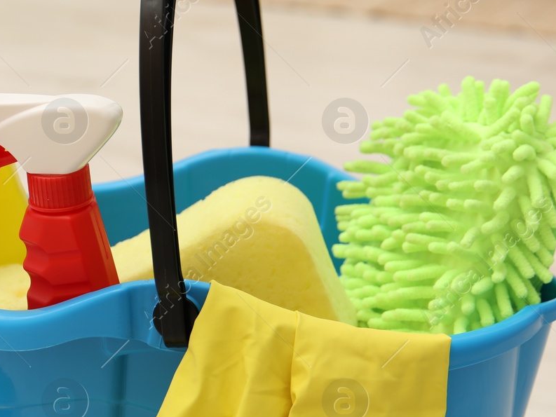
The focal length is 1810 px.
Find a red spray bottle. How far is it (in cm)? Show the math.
Pixel: (48, 181)
Edge pixels: (22, 94), (82, 294)
Span in the image = sqrt((82 - 22)**2 + (294 - 94)**2) = 209 px
Real span ~ 12.1 cm
Distance = focal length * real span / span in the image = 1810 * 12.1 / 209 = 104.8 cm
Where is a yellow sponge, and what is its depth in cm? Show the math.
Pixel: (252, 248)
Edge pixels: (117, 243), (332, 263)
Span in the image = sqrt((332 - 117)**2 + (263 - 243)**2) = 216 px
Real span ~ 13.3 cm
Distance = focal length * real span / span in the image = 1810 * 13.3 / 216 = 111.4 cm
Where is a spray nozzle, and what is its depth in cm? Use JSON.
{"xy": [33, 132], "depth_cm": 103.9}
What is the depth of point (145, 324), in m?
1.045
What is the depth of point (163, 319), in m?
1.030
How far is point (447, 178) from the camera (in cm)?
113.6
